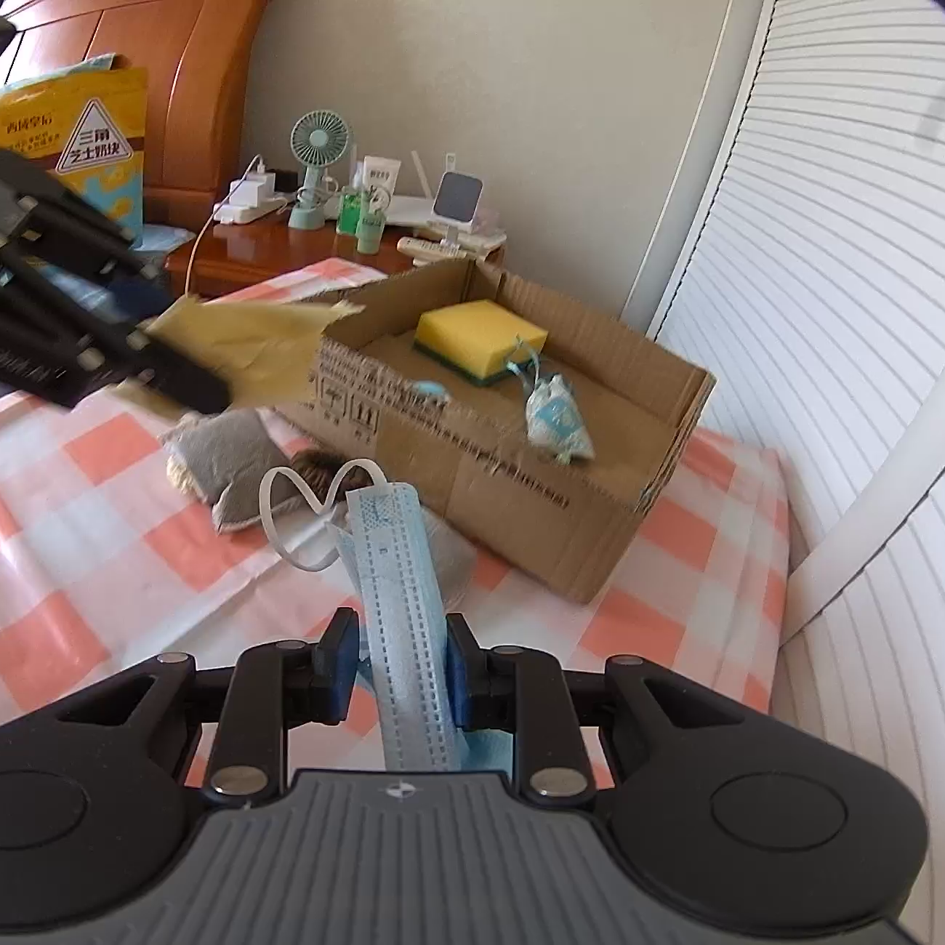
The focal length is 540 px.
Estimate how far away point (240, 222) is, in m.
0.800
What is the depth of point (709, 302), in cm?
71.0
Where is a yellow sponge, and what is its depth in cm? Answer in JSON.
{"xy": [473, 336], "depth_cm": 39.2}
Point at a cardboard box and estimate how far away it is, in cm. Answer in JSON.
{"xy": [562, 523], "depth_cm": 26.2}
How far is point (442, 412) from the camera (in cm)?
27.4
